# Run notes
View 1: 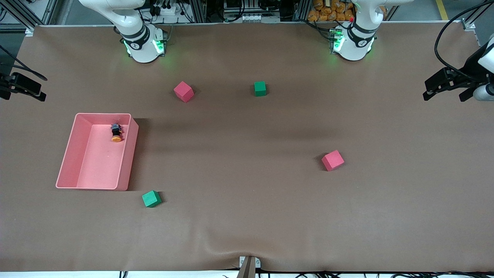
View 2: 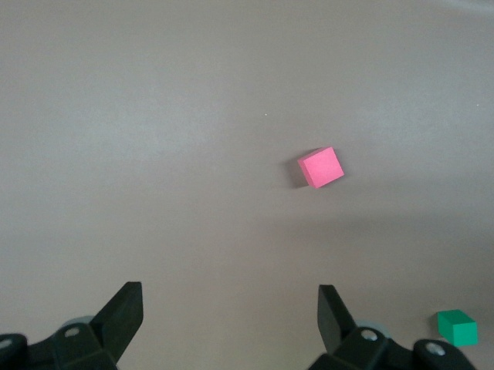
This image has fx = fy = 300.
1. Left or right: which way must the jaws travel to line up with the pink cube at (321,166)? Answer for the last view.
right
